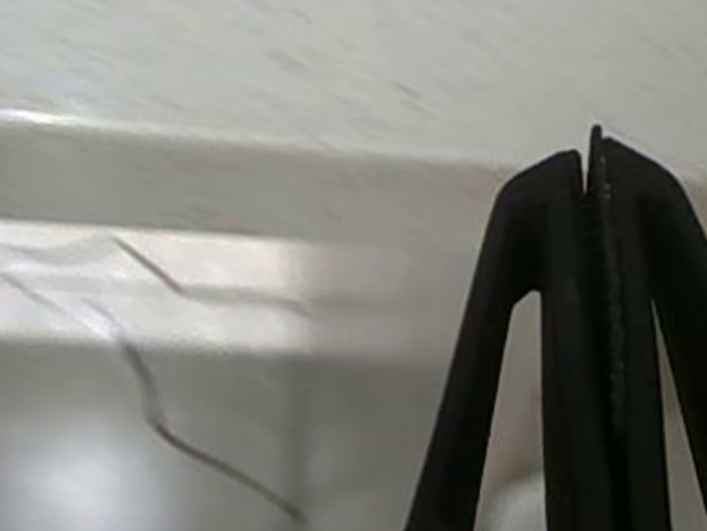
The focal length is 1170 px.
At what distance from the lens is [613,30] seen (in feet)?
1.172

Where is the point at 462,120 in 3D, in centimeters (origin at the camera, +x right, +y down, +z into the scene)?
(3.1, -4.1, 32.4)

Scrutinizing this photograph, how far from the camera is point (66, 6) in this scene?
13.01 inches

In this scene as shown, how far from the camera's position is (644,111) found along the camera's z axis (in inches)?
13.33

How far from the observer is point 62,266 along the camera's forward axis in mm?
1374

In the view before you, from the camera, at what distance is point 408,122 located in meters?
0.321

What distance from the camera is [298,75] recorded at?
327 mm

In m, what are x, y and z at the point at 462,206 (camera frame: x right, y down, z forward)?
(0.032, -0.017, 0.330)

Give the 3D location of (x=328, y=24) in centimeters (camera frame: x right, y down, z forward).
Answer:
(-0.7, -7.0, 34.1)

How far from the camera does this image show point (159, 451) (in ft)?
4.159

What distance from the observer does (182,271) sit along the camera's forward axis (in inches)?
55.05

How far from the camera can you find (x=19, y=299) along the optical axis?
134.6 cm
